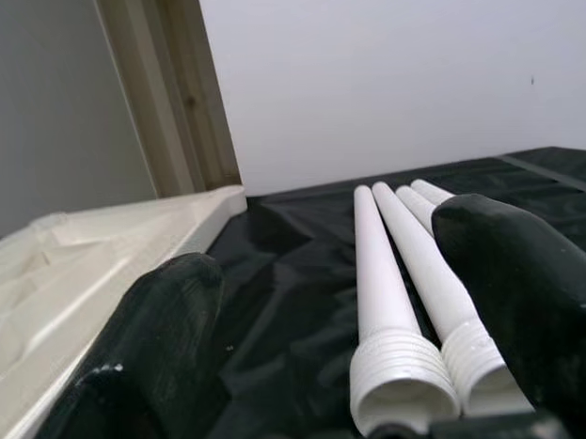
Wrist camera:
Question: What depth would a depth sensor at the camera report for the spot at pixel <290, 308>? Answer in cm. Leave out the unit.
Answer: 30.2

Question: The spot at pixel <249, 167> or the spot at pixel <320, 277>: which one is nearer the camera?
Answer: spot at pixel <320, 277>

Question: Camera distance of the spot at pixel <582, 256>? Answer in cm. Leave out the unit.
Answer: 6.5

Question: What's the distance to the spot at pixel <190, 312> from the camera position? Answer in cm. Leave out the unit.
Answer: 7.6

